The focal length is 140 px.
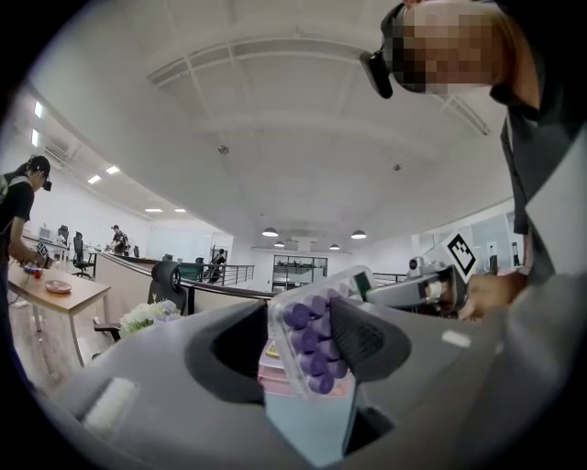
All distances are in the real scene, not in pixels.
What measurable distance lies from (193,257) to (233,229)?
196.9cm

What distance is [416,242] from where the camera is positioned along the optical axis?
373.5 centimetres

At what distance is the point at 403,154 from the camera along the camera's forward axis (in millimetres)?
2409

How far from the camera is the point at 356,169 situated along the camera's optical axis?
3170mm

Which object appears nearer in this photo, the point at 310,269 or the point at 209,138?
the point at 209,138

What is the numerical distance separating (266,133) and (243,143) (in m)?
0.588

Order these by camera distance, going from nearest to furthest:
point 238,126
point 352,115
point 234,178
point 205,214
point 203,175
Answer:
point 352,115 → point 238,126 → point 203,175 → point 205,214 → point 234,178

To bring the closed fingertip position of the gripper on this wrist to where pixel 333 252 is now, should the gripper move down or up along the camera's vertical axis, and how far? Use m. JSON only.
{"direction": "down", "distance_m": 1.148}

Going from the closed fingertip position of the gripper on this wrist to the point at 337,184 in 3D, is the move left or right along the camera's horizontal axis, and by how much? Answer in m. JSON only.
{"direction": "right", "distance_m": 1.206}

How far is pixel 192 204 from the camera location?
2616mm

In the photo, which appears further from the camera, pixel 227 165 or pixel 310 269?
pixel 310 269

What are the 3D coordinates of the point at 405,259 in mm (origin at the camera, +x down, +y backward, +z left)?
(933, -3969, -3768)

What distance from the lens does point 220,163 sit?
3129 mm

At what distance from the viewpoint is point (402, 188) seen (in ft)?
11.648

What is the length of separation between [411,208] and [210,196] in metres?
5.687

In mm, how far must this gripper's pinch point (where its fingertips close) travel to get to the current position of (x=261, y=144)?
3269

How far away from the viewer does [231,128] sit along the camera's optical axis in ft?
7.061

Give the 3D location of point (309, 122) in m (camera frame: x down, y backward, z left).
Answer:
(-1.985, -2.102, -0.241)

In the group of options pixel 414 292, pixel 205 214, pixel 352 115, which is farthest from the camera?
pixel 205 214

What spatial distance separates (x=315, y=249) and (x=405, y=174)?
5.557m

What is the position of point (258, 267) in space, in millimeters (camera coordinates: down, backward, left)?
(1983, -7439, 2126)

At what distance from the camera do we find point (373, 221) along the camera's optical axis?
5522 millimetres

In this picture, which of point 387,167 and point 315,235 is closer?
point 387,167

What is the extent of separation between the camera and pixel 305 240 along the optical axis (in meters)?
7.010

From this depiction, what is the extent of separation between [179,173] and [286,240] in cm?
553.7

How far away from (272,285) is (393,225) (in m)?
6.366

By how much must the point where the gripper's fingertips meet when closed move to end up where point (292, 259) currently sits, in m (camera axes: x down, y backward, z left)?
(1.466, -7.513, 0.234)
